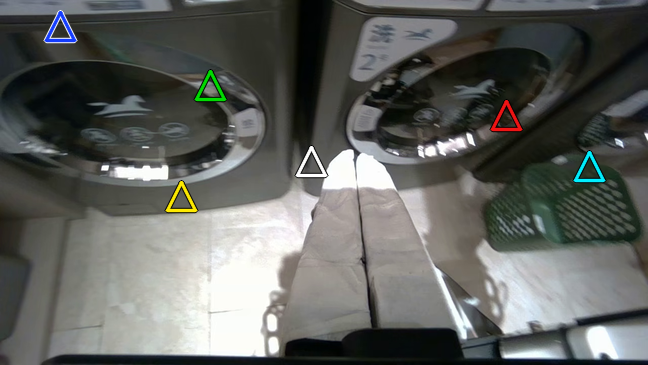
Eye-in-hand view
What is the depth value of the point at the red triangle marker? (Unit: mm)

872 millimeters

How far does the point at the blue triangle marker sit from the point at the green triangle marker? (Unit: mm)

218 millimeters

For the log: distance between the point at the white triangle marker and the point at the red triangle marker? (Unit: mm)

549 millimeters

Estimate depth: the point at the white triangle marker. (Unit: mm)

1013 millimeters

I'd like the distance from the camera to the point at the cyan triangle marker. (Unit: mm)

1137 millimeters

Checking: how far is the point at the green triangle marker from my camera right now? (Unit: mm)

591 millimeters

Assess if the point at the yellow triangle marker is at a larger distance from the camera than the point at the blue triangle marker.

yep

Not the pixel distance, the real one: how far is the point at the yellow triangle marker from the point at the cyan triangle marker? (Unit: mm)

1365 millimeters

